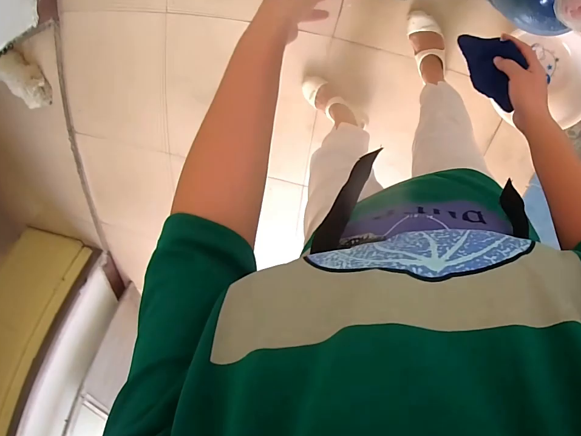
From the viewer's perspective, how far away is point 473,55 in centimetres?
45.6

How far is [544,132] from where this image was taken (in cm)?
34.4

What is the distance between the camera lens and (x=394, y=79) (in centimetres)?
103.8

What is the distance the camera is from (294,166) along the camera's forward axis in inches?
53.04

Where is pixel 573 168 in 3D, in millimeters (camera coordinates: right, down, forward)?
(298, -58, 314)

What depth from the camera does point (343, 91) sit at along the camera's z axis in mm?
1150

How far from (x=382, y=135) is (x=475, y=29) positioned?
1.447ft

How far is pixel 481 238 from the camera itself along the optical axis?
0.221 m

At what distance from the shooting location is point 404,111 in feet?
3.481

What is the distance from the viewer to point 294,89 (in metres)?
1.247

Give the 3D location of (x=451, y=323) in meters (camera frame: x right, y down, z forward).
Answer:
(0.080, 0.054, 0.171)

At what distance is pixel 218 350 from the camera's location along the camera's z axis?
21.9 cm

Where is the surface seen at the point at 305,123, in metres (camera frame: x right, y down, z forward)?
(0.043, -0.330, 1.294)

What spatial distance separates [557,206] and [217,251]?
34.2cm

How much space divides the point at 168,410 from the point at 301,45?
1.170m
